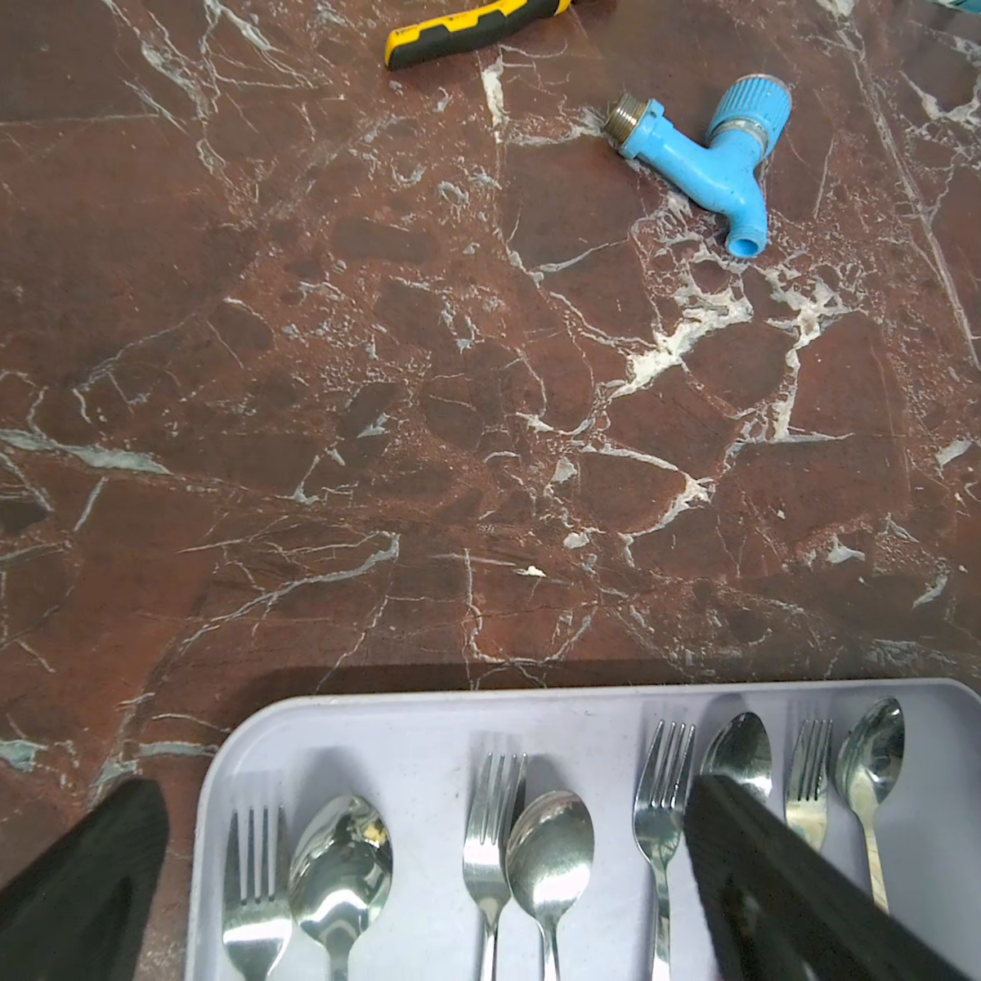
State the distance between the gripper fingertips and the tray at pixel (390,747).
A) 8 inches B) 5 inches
B
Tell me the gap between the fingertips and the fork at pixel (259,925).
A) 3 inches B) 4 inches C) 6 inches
C
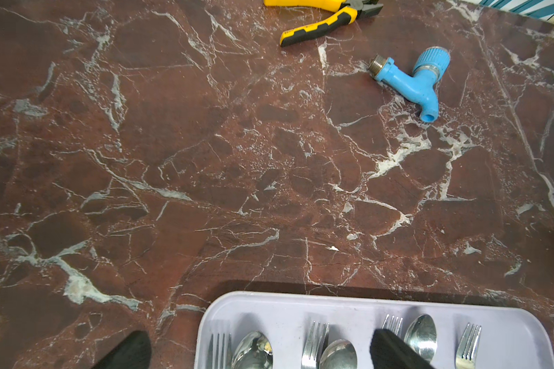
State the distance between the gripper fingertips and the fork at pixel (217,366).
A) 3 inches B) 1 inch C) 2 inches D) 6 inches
D
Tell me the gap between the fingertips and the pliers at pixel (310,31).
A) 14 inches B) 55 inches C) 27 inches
A
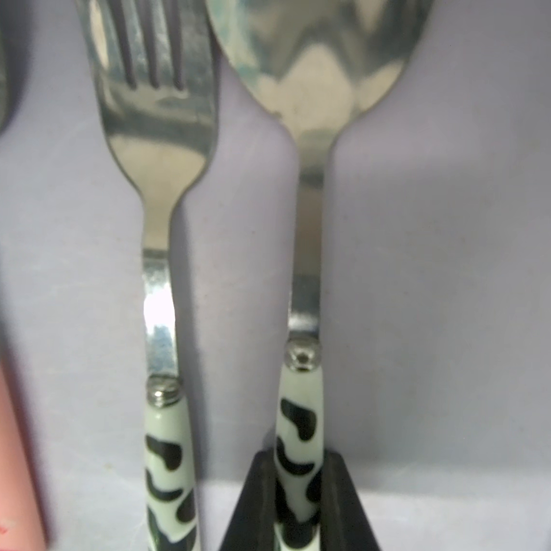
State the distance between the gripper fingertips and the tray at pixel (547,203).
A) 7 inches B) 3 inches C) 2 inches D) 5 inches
B
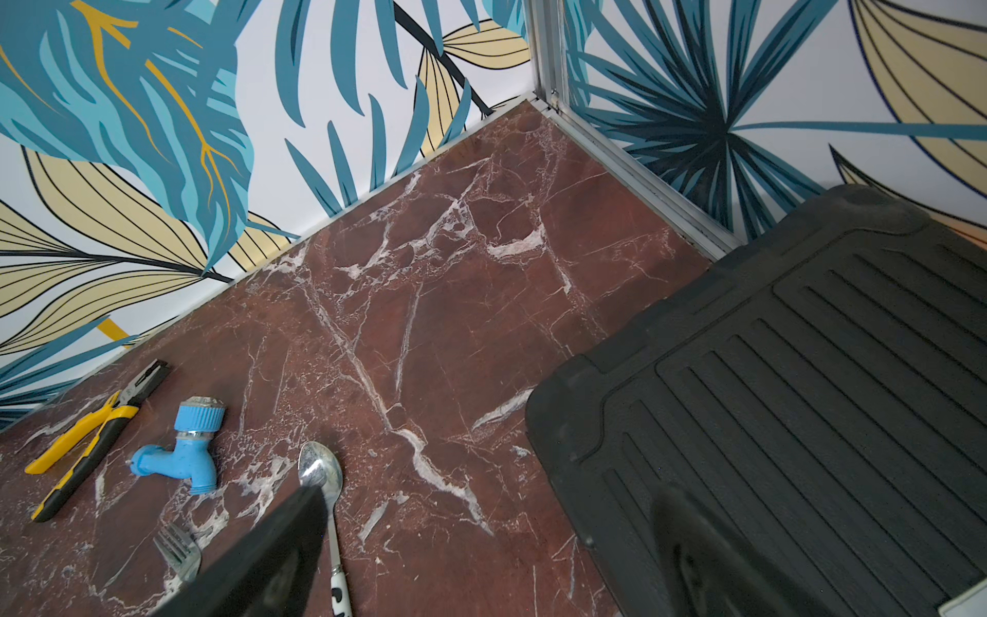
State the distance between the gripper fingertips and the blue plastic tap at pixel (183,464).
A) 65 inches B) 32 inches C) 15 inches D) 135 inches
C
